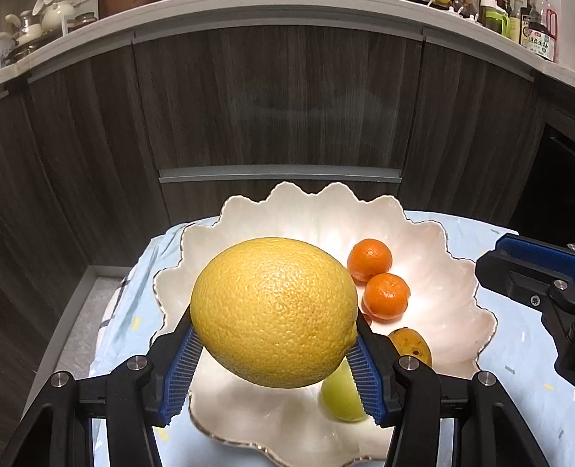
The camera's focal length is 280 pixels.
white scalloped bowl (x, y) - (x=432, y=268)
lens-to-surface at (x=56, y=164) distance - 560 mm.
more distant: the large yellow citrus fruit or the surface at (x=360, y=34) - The surface at (x=360, y=34).
